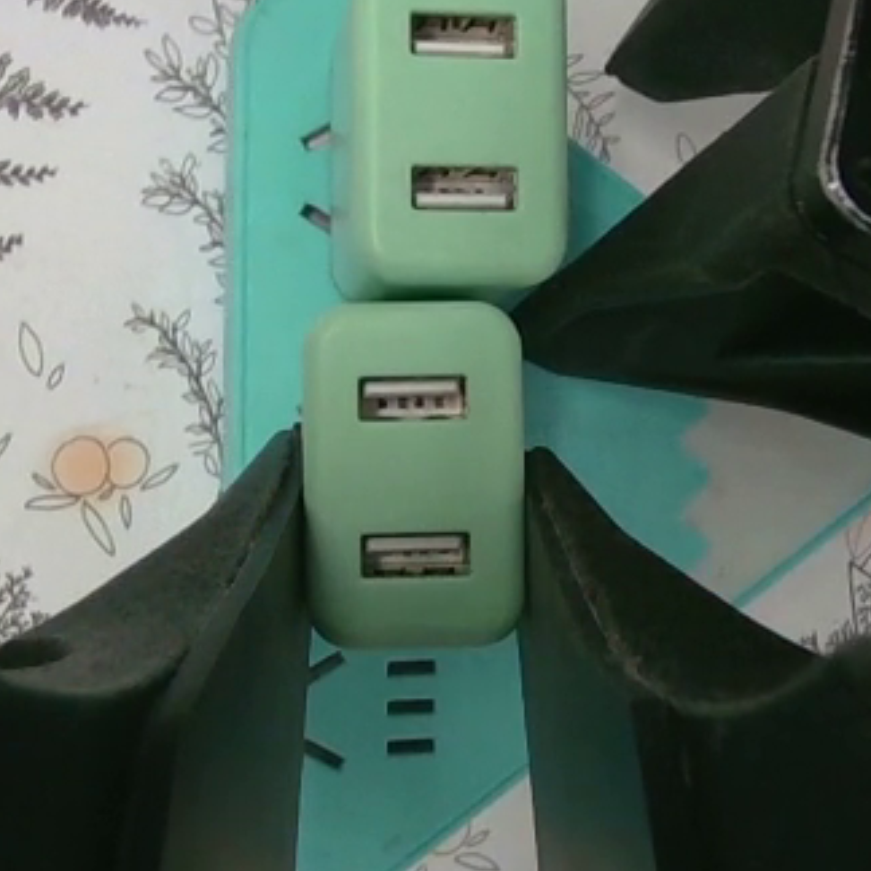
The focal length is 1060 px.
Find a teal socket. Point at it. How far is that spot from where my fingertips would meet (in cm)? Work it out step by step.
Where the fingertips would meet: pixel (420, 465), depth ≈ 14.9 cm
Teal socket: pixel (412, 385), depth ≈ 12.6 cm
Ahead = object depth − fingertip depth = 12.6 − 14.9 = -2.3 cm
Right of the fingertips ≈ -0.1 cm
Down from the fingertips ≈ -1.2 cm
Distance = √(ahead² + right² + down²) = √((-2.3)² + (-0.1)² + (-1.2)²) = 2.6 cm
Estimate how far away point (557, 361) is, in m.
0.165
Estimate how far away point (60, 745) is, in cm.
3.2
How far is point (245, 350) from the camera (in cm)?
18.0
